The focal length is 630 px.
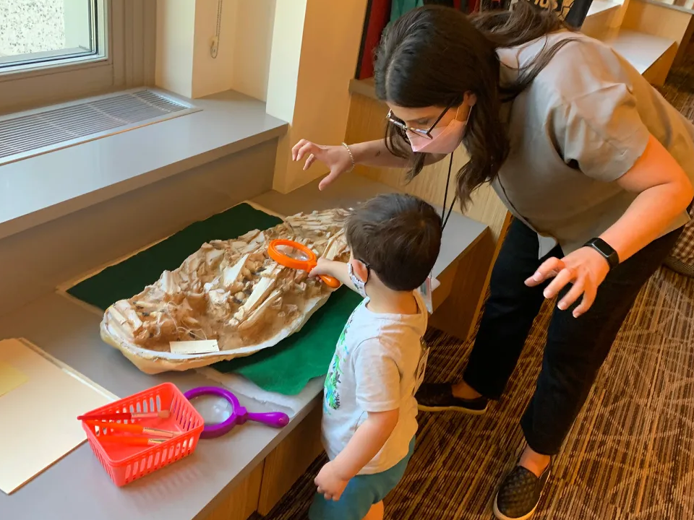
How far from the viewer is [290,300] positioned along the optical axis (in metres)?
1.34

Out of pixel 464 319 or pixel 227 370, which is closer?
pixel 227 370

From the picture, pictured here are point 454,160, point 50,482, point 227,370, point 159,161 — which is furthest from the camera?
point 454,160

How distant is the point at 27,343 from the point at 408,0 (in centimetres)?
132

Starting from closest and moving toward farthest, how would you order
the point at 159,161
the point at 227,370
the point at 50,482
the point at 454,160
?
1. the point at 50,482
2. the point at 227,370
3. the point at 159,161
4. the point at 454,160

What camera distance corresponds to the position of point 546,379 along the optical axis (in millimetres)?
1431

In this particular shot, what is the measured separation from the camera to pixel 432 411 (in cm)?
178

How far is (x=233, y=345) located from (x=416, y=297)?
0.37 m

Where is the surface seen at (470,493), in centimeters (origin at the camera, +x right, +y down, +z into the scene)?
(31, 59, 156)

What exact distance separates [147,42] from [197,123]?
320 mm

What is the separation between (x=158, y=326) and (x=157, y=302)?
81mm

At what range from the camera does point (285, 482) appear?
1290 millimetres

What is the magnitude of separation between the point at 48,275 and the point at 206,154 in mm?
434

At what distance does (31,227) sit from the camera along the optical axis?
116 centimetres

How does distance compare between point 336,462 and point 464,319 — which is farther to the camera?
point 464,319

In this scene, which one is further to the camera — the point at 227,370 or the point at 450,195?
the point at 450,195

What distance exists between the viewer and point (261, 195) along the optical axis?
179 cm

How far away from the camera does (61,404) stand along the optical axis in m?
1.06

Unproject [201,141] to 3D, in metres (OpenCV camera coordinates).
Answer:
(-0.35, -0.28, 1.52)

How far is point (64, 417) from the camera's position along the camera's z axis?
1.04 m

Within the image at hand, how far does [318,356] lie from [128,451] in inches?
15.3

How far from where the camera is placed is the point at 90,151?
1392 mm

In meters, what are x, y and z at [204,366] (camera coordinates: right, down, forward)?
(-0.26, 0.20, 1.18)
